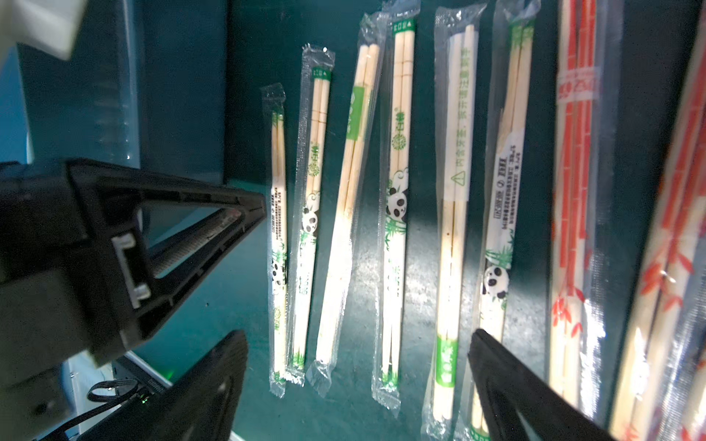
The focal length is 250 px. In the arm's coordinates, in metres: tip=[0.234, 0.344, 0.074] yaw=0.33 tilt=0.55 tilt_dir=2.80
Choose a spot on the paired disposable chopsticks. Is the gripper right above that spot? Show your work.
Paired disposable chopsticks: at (397, 190)
Going straight down, the gripper lands at: (397, 289)
Error right in the image: about -0.002 m
Error up in the image: about 0.057 m
Image right, in the arm's axes = (cos(yaw), sin(yaw)) = (cos(0.33), sin(0.33)) = (0.946, 0.324)
Image up, in the arm's axes = (-sin(yaw), cos(yaw)) = (-0.324, 0.946)
Move = error right * image right + error up * image up = -0.002 * (0.946, 0.324) + 0.057 * (-0.324, 0.946) = (-0.020, 0.053) m
Goal = tip + move = (0.234, 0.344) + (-0.020, 0.053) = (0.214, 0.397) m
Length of the move = sqrt((-0.020)^2 + 0.053^2) = 0.057 m
Lined up (within 0.02 m)? 0.057 >= 0.02, so no
